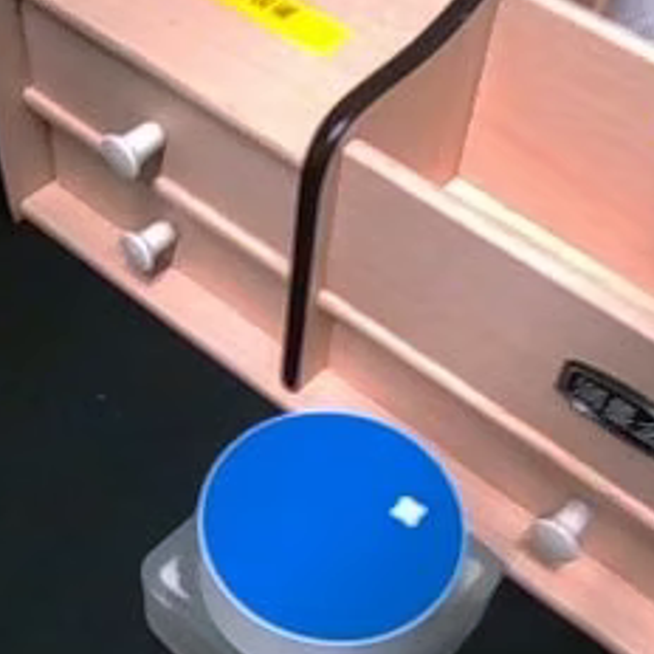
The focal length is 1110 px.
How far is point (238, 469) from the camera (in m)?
0.23
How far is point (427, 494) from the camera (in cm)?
22.4
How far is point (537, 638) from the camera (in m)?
0.27
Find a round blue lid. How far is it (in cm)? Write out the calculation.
Location: (328, 511)
Edges: (201, 527), (463, 527)
Size in the image = 463 − 201 = 262 px
Actual size ≈ 5.2 cm
Distance from the camera = focal length × actual size / size in the image = 1110 × 5.2 / 262 = 22.0 cm
